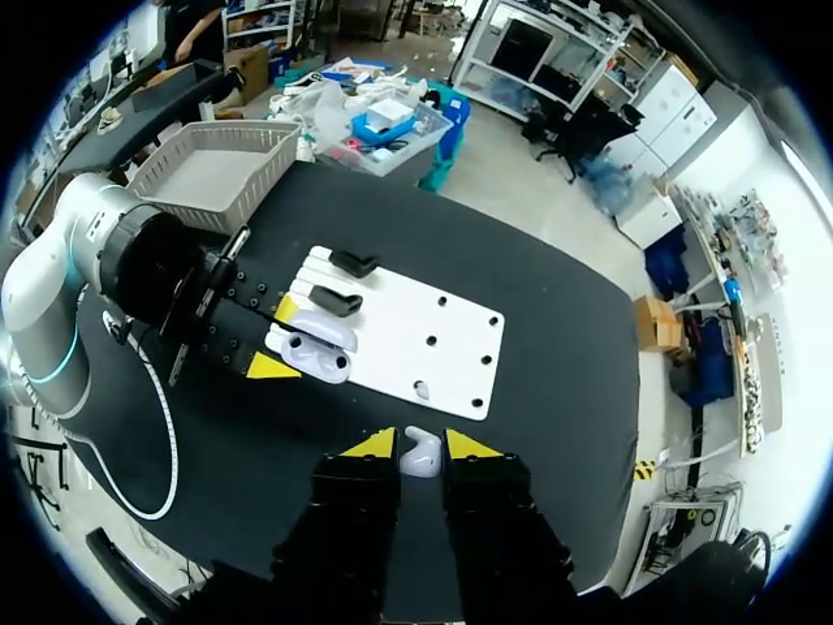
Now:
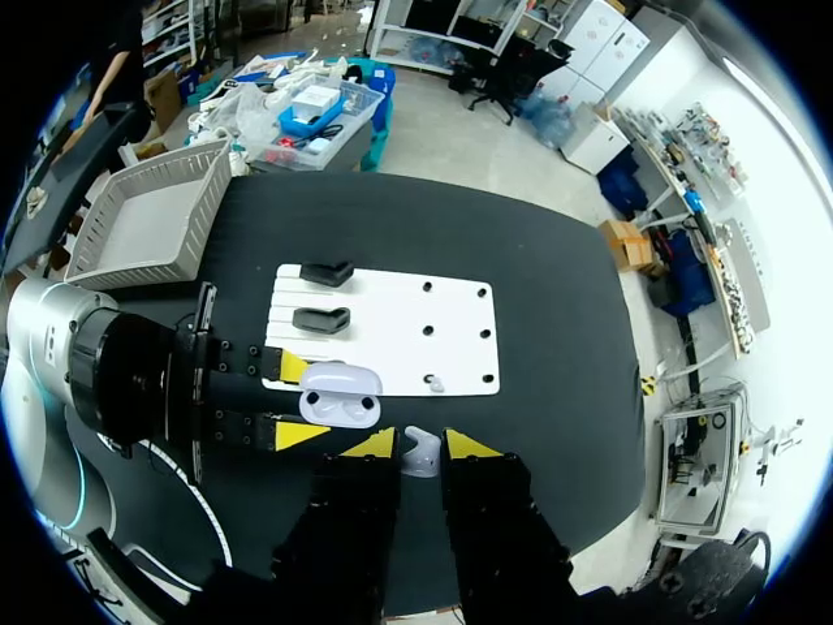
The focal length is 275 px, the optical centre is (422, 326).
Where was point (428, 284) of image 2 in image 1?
[444, 299]
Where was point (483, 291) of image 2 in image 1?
[495, 320]
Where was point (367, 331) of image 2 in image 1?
[373, 322]
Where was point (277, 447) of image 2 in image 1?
[249, 374]
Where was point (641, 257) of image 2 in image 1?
[669, 339]
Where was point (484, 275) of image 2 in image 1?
[500, 306]
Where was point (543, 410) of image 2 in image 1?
[525, 452]
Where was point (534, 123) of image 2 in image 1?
[595, 186]
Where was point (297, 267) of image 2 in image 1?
[328, 251]
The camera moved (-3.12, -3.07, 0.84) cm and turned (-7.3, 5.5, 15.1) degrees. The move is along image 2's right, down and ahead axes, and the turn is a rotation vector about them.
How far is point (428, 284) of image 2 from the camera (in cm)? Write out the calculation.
Same point in image 1: (444, 299)
Lens distortion: small
With the camera's turn undone = (444, 299) rotated by (7.3, -5.5, -15.1) degrees = (405, 262)
Shift in x = 405 - 428 = -23 px
Pixels from centre = 405 - 422 = -17 px
Depth = (focal length · move right - pixels from centre · move ahead) / shift = (275 · (-3.12) - (-17) · 0.84) / (-23) = (-858 - (-14.28)) / (-23) = -843.72 / (-23) = 36.7 cm
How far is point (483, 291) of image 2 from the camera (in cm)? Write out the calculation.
Same point in image 1: (495, 320)
Lens distortion: small
With the camera's turn undone = (495, 320) rotated by (7.3, -5.5, -15.1) degrees = (460, 270)
Shift in x = 460 - 483 = -23 px
Pixels from centre = 460 - 422 = 38 px
Depth = (focal length · move right - pixels from centre · move ahead) / shift = (275 · (-3.12) - 38 · 0.84) / (-23) = (-858 - 31.92) / (-23) = -889.92 / (-23) = 38.7 cm
